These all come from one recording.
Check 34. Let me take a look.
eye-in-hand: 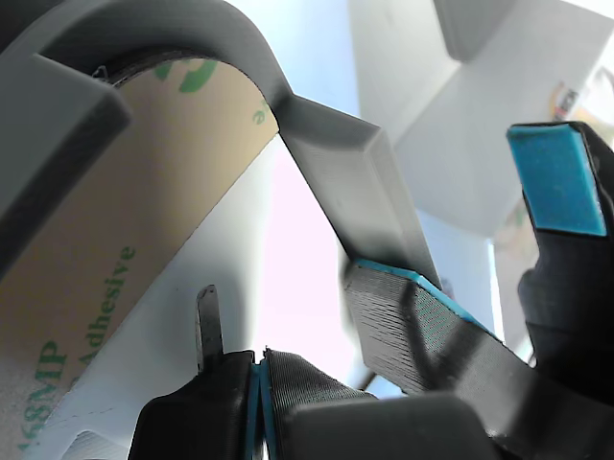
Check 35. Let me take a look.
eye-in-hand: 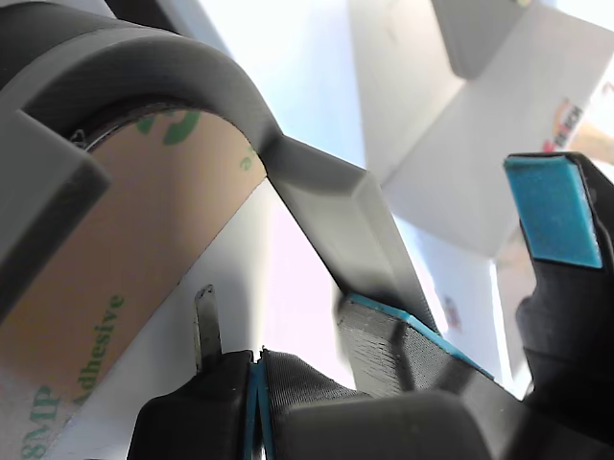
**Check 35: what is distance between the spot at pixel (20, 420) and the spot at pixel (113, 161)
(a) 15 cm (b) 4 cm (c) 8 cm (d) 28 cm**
b

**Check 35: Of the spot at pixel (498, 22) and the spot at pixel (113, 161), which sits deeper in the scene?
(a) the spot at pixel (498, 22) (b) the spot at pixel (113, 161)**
a

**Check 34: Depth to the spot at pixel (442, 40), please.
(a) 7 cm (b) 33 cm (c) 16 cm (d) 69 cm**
b

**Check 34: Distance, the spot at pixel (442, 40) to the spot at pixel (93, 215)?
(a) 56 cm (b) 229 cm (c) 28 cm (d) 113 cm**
c

